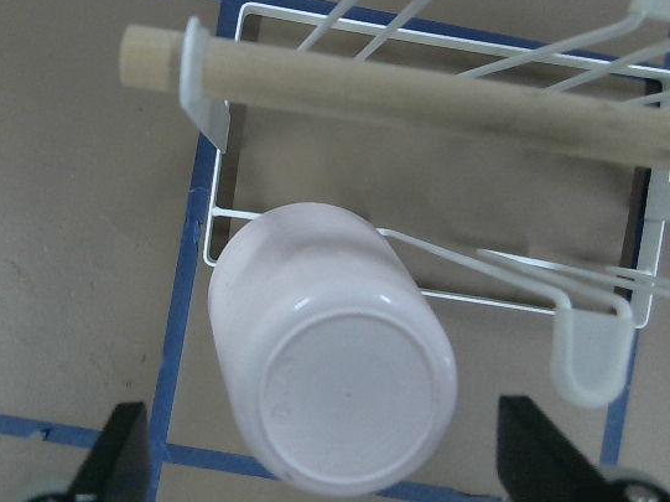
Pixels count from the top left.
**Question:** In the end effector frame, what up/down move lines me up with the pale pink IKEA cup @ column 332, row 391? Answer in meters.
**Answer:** 0.015 m up

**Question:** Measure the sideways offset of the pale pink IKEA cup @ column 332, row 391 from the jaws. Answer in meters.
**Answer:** 0.002 m to the right

